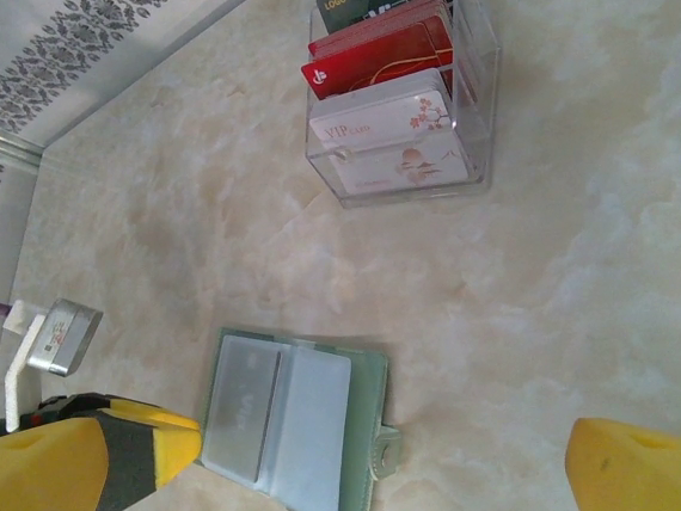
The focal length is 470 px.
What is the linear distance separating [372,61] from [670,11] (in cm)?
14.9

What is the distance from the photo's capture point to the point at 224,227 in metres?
0.41

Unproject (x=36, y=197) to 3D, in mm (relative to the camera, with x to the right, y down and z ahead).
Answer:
(-492, -94, 750)

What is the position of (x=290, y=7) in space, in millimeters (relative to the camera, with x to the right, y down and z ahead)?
(-46, -231, 439)

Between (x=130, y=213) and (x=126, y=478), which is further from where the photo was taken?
(x=130, y=213)

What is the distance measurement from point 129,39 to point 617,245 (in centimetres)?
59.9

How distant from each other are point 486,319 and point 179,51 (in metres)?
0.49

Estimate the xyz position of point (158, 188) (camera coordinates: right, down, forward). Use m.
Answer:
(-0.197, -0.073, 0.506)

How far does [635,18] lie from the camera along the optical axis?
0.24 m

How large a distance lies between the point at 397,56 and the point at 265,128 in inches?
7.16

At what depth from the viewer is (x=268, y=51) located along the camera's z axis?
0.44m

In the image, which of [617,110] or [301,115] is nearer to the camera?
[617,110]

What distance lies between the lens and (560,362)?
0.22m

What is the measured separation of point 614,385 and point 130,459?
253 mm

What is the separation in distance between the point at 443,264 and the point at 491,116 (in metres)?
0.09

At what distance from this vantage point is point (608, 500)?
81 mm

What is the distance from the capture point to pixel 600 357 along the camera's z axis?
0.21m

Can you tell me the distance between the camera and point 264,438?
30.2 cm

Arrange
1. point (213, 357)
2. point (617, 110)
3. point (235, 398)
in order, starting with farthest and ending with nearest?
1. point (213, 357)
2. point (235, 398)
3. point (617, 110)

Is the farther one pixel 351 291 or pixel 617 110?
pixel 351 291

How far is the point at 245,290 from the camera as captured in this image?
0.37 metres

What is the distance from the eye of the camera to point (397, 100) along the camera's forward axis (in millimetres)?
255

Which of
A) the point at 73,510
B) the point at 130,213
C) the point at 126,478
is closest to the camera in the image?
the point at 73,510
